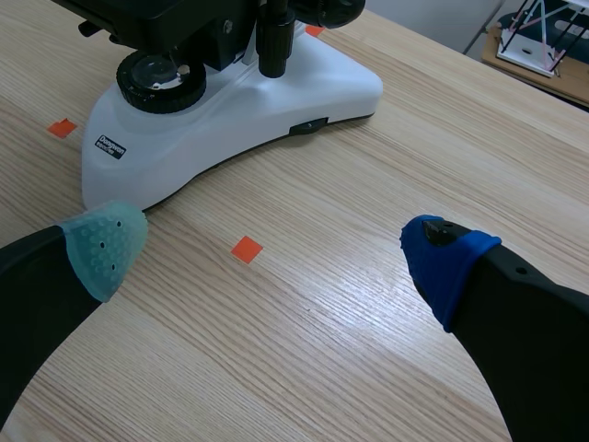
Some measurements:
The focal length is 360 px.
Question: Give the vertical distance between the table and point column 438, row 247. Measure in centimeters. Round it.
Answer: about 19 centimeters

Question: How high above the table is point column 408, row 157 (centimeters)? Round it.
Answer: about 0 centimeters

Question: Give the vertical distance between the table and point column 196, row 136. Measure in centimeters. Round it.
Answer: about 6 centimeters

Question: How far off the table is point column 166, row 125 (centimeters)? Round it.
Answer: about 7 centimeters

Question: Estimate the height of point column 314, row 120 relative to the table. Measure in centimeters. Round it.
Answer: about 2 centimeters

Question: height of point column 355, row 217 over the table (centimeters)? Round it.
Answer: about 0 centimeters

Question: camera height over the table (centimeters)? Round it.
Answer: about 28 centimeters

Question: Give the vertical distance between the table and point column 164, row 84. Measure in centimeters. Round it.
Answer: about 9 centimeters

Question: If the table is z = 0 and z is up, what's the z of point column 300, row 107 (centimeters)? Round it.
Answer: about 4 centimeters

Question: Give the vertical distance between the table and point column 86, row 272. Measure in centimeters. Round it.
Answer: about 18 centimeters

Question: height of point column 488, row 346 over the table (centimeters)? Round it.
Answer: about 20 centimeters

